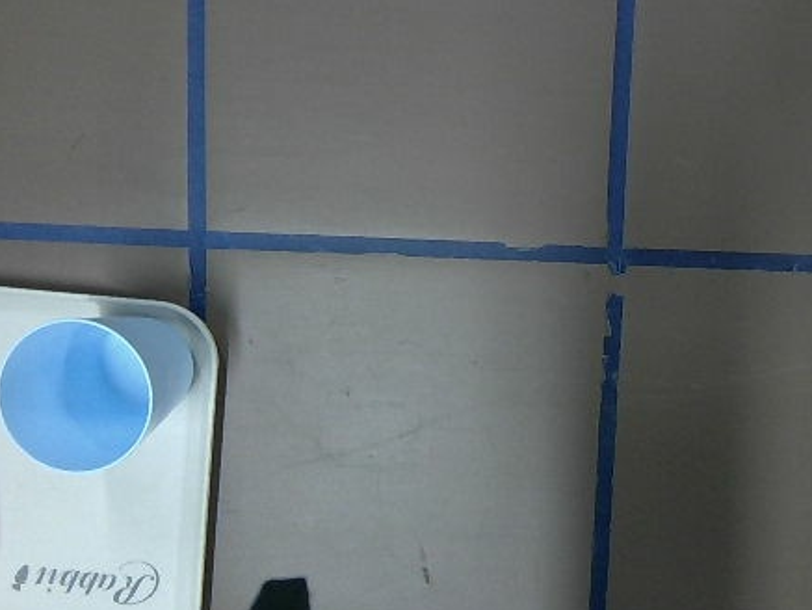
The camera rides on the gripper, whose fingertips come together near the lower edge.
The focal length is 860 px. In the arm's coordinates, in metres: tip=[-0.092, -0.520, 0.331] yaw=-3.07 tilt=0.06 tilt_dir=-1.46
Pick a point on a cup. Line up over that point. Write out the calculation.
Cup: pixel (86, 385)
Spot straight below the gripper: (531, 349)
Error right in the picture ≈ -0.247 m
Error up in the picture ≈ -0.011 m
Picture right, in the arm's axes = (cos(yaw), sin(yaw)) = (cos(-3.07), sin(-3.07)) = (-0.997, -0.072)
Picture up, in the arm's axes = (-sin(yaw), cos(yaw)) = (0.072, -0.997)
Move = error right × picture right + error up × picture up = -0.247 × (-0.997, -0.072) + (-0.011) × (0.072, -0.997) = (0.245, 0.029) m
New position = tip + move = (-0.092, -0.520) + (0.245, 0.029) = (0.153, -0.491) m
Distance to move = √(0.245² + 0.029²) = 0.247 m
Lined up before moving (within 0.02 m)? 0.247 ≥ 0.02, so no
